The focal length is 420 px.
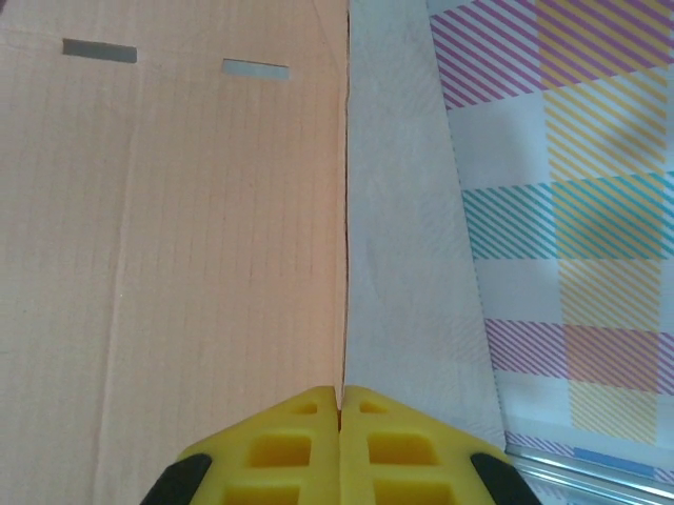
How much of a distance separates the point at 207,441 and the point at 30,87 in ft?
0.41

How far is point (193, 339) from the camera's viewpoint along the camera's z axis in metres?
0.14

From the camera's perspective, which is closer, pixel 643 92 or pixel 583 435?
pixel 643 92

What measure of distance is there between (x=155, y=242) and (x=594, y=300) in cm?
45.9

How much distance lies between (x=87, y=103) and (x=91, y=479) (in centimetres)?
11.9

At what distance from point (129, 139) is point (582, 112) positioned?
1.222 ft

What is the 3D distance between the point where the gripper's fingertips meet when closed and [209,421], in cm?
6.2

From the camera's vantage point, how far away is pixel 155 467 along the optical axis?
13.1 centimetres

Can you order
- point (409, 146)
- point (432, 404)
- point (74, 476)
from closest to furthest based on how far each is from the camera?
1. point (74, 476)
2. point (409, 146)
3. point (432, 404)

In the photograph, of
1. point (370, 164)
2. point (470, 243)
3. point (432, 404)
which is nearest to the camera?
point (370, 164)

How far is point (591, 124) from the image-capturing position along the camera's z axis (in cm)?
36.0

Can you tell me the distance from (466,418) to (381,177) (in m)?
0.30

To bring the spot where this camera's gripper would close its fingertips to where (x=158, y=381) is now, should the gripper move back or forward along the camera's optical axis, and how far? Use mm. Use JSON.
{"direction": "forward", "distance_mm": 40}

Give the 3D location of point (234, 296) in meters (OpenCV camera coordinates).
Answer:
(-0.033, 0.014, 0.141)

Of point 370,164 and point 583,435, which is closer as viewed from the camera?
point 370,164

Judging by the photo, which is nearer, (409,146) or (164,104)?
(164,104)

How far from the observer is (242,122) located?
0.15 meters

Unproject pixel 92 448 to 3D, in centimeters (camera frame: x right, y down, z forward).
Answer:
(-7.4, 6.0, 12.6)

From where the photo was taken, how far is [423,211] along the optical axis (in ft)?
1.15

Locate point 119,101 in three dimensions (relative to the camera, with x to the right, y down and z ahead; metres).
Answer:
(-0.071, -0.051, 0.137)

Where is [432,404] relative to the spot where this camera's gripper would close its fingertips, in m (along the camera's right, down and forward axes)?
(0.088, 0.099, 0.275)

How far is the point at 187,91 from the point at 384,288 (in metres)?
0.20

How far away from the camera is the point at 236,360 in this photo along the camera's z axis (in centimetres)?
13.8

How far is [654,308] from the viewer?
0.41m

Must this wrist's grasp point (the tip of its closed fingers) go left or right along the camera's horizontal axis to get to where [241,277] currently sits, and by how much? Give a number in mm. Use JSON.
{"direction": "left", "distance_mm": 33}

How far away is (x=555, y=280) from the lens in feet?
1.48

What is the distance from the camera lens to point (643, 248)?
1.276ft
